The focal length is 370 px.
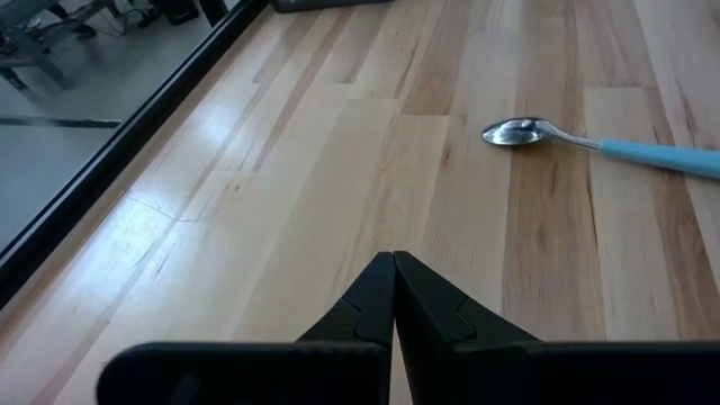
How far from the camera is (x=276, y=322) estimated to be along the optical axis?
196 millimetres

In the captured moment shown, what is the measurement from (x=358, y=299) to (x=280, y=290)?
14.4 cm

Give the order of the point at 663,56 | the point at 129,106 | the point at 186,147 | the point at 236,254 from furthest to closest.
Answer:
the point at 129,106, the point at 186,147, the point at 663,56, the point at 236,254

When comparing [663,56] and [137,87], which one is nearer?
[663,56]

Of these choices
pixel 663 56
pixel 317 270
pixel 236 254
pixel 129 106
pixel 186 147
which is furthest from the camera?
pixel 129 106

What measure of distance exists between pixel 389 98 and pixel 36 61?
3.585m

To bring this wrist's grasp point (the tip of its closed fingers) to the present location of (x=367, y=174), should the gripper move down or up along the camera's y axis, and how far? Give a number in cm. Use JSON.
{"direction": "up", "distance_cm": 4.0}

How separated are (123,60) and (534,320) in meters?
3.540

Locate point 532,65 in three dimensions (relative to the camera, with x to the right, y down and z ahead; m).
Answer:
(0.132, -0.109, 0.281)

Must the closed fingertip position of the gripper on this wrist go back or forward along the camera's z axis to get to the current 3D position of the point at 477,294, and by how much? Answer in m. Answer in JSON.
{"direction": "forward", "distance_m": 0.071}

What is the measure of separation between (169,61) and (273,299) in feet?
9.826

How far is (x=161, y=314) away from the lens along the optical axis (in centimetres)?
21.5

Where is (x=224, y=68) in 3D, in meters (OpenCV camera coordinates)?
(-0.152, -0.152, 0.400)

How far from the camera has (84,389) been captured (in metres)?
0.195

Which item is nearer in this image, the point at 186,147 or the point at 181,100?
the point at 186,147

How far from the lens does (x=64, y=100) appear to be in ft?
8.625

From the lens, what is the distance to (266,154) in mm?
287

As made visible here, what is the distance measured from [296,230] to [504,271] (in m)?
0.125

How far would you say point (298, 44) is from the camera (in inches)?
15.52

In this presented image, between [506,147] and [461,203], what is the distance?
0.053 meters

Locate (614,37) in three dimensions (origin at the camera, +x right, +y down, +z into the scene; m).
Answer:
(0.196, -0.130, 0.279)

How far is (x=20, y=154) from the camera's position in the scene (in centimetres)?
226.7

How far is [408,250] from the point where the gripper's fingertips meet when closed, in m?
0.097

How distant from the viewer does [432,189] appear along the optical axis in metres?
0.228

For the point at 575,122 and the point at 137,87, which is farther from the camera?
the point at 137,87

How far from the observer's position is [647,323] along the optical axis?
155mm

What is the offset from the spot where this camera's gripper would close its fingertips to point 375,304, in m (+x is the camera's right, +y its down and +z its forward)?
(-0.008, 0.000, -0.039)
